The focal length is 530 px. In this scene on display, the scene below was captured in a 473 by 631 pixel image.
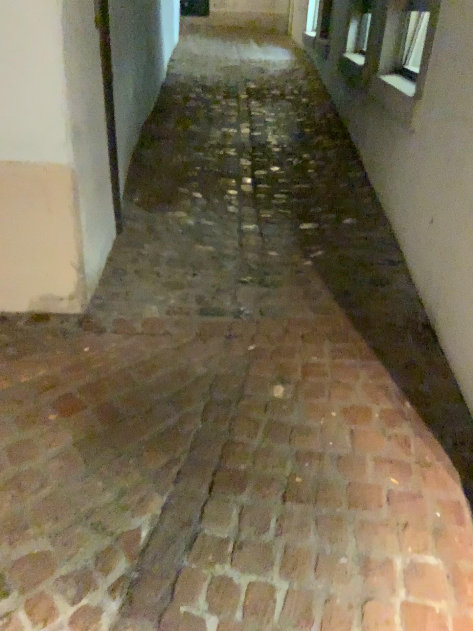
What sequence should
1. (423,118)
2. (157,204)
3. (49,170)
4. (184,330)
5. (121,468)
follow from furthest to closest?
1. (157,204)
2. (423,118)
3. (184,330)
4. (49,170)
5. (121,468)

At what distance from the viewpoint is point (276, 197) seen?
10.5 feet

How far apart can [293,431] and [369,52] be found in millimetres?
3043

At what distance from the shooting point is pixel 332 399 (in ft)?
5.77

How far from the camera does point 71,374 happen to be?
176 cm

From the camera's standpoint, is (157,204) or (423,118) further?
(157,204)

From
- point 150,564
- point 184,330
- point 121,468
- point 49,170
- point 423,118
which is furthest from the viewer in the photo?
point 423,118

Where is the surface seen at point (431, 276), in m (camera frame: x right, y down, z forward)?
(0.80, -0.13, 2.15)

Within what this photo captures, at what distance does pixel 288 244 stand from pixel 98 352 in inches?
48.1

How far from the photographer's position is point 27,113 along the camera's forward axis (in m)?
1.69

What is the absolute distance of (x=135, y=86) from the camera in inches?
141

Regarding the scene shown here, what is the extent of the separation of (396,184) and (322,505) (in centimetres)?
186

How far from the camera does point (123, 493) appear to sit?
142 cm

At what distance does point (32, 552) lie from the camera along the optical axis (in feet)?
4.15

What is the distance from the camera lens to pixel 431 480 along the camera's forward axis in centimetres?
148

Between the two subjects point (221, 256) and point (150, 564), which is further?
point (221, 256)

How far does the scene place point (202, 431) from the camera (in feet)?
5.37

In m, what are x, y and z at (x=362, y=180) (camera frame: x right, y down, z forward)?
(0.83, -0.84, 3.45)

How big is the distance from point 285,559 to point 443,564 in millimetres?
384

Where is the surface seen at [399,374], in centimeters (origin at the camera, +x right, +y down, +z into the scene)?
(58, 23, 187)

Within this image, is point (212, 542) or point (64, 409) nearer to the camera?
point (212, 542)

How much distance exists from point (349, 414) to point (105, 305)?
41.2 inches

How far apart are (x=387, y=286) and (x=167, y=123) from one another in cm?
279
